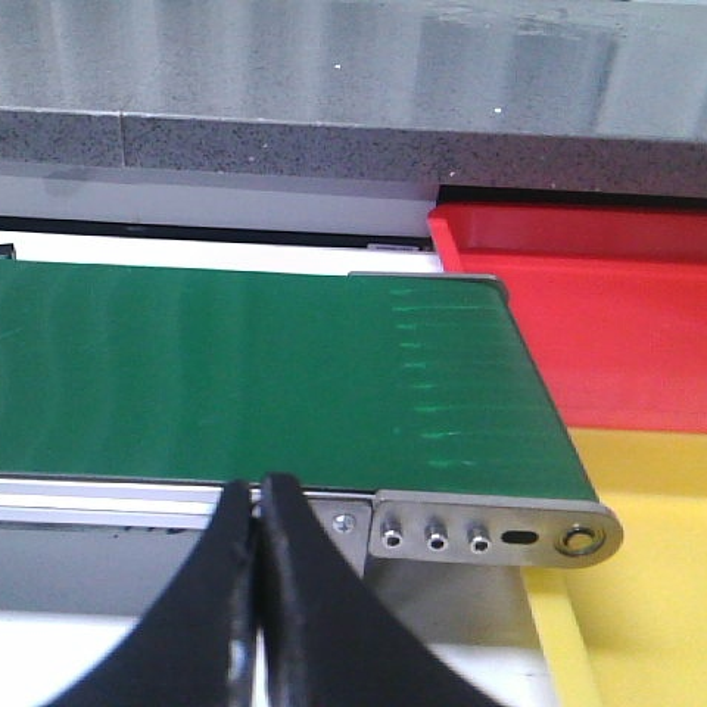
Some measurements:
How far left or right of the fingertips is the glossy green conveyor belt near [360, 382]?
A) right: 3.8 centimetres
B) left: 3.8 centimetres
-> A)
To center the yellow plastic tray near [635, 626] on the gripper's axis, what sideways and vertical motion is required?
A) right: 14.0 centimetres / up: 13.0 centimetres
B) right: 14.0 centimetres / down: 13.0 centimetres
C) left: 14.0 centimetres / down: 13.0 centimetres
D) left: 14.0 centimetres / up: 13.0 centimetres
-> B)
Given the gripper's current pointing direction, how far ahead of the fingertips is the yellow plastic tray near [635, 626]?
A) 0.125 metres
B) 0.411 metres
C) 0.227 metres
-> A)
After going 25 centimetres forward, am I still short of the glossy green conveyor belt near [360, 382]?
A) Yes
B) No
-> B)
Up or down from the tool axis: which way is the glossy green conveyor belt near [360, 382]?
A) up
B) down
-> B)
